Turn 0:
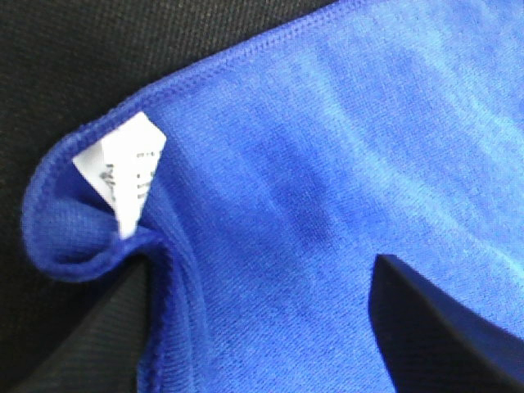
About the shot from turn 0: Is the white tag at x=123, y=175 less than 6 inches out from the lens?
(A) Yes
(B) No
A
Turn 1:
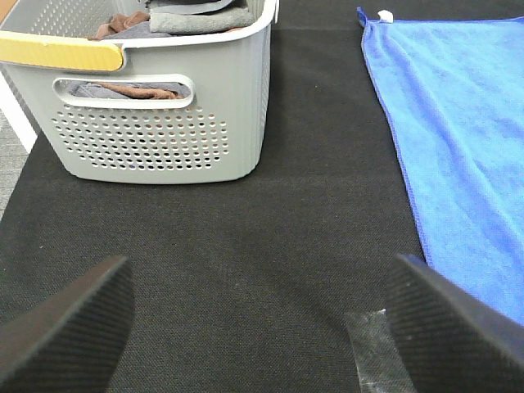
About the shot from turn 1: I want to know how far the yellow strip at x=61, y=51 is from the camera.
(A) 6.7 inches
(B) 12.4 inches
B
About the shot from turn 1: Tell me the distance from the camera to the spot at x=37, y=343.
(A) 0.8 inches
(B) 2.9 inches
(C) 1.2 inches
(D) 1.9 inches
B
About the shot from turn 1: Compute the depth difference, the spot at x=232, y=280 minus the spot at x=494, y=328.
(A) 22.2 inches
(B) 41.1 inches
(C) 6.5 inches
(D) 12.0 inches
D
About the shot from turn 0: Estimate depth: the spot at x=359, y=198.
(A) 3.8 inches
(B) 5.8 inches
B
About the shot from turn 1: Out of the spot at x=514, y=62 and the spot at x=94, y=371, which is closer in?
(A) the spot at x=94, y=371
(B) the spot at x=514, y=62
A
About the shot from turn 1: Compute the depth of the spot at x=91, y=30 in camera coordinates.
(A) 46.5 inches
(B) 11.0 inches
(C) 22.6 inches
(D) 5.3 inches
C
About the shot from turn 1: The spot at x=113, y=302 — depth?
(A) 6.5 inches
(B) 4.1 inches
B
